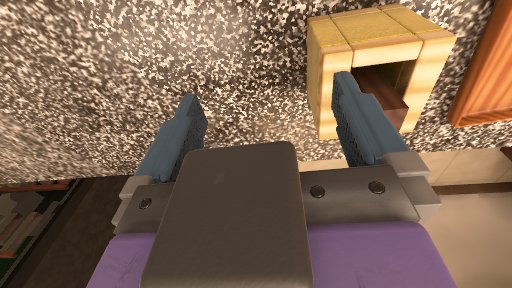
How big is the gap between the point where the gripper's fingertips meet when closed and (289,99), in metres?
0.185

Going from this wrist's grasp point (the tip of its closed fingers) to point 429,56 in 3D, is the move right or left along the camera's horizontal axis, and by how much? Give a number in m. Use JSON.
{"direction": "right", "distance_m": 0.135}

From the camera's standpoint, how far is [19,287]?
0.924 m

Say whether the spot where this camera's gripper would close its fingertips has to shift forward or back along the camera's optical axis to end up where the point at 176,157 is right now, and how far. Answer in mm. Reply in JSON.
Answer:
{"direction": "back", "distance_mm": 43}

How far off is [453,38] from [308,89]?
0.502 feet

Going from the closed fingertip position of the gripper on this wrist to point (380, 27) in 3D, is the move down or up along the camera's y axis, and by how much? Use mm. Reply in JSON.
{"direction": "up", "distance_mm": 75}

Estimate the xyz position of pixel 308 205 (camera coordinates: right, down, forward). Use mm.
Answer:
(16, 19, 65)

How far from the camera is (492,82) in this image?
29.2 centimetres

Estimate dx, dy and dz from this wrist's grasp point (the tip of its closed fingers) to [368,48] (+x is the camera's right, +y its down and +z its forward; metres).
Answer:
(0.085, -0.045, 0.016)

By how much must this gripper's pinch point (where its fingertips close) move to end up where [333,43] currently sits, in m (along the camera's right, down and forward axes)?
(0.063, -0.057, 0.033)

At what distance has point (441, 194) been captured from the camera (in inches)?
73.58

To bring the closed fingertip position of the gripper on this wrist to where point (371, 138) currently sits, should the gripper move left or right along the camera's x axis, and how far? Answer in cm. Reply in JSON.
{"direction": "right", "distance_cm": 4.4}

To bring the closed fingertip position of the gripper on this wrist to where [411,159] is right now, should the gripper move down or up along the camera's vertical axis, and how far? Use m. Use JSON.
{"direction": "down", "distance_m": 0.038}

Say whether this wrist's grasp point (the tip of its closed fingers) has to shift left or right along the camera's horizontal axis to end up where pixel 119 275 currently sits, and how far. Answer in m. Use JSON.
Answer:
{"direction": "left", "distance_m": 0.045}

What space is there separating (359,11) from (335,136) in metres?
0.140

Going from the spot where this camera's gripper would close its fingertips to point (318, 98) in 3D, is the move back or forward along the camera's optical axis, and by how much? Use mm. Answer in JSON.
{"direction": "forward", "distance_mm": 64}

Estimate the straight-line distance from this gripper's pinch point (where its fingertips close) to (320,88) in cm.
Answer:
7.6

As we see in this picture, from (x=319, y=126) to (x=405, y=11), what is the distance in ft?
0.463

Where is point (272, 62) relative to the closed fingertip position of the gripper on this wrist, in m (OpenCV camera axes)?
(0.016, -0.079, 0.135)

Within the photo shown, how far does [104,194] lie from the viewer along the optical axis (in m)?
1.365
